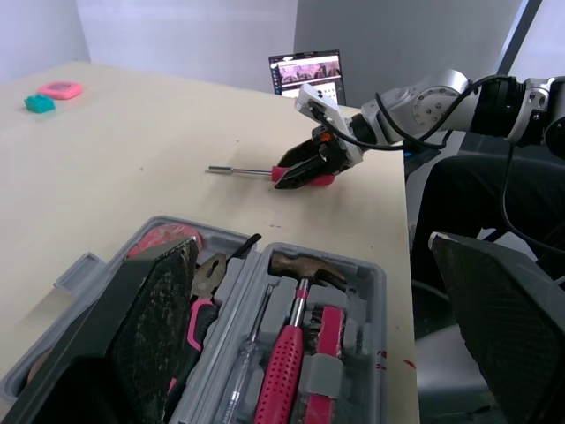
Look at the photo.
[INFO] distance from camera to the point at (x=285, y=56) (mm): 957
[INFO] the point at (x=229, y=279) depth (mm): 303
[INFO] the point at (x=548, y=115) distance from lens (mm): 330
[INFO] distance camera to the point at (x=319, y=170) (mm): 430
